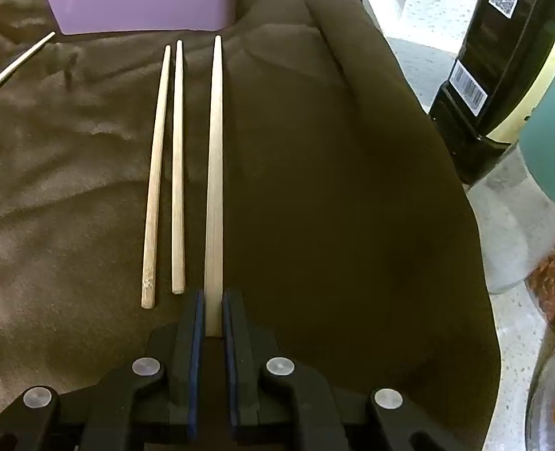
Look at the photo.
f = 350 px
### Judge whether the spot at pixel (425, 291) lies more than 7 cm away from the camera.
yes

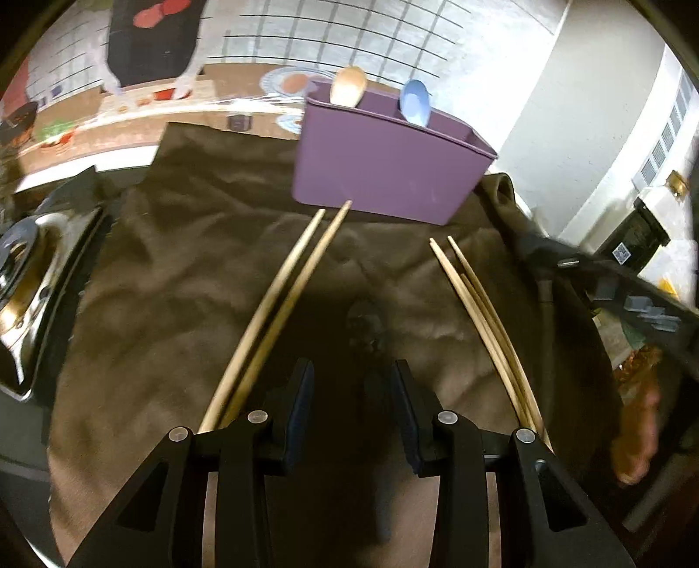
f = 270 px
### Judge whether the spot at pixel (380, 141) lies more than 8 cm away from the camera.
yes

